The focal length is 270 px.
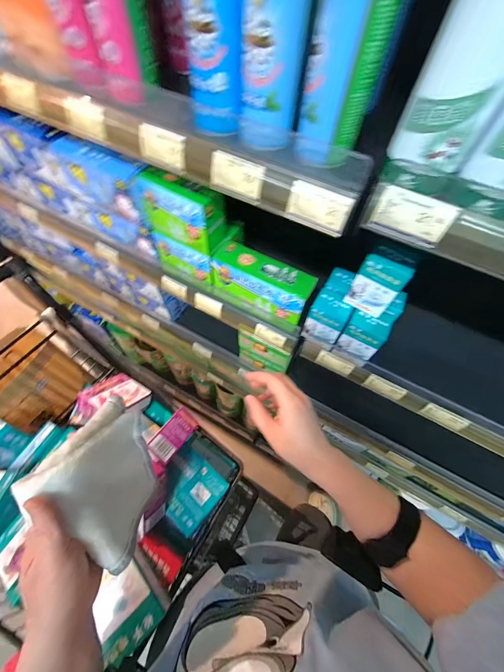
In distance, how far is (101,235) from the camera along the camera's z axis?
63.5 centimetres

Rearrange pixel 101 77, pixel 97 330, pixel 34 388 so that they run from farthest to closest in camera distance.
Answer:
1. pixel 97 330
2. pixel 34 388
3. pixel 101 77

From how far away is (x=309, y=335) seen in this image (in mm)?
519

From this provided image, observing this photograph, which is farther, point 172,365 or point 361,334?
point 172,365

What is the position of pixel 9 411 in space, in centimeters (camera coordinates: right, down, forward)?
(-56.3, 17.4, 62.3)

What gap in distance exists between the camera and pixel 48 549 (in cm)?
21.4

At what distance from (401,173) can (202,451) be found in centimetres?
56.6

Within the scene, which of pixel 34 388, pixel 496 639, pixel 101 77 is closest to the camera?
pixel 496 639

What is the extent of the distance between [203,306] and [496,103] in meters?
0.513

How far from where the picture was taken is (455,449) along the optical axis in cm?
101.2

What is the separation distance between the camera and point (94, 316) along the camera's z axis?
1.286 metres

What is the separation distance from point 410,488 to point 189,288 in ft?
3.115

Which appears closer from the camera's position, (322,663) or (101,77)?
(322,663)

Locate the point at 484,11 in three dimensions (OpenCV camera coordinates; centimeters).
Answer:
(15.1, -21.2, 17.6)

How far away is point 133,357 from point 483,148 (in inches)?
56.61

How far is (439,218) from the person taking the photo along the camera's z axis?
24.8cm

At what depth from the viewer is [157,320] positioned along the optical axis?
2.885ft

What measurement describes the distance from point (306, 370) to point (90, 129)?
61.89 inches

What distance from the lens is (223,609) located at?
0.320 meters

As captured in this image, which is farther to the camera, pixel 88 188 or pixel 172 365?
pixel 172 365

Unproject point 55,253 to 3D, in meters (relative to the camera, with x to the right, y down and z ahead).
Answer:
(-0.701, -0.294, 0.962)

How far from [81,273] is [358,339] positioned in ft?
3.212

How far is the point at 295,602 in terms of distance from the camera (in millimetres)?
323
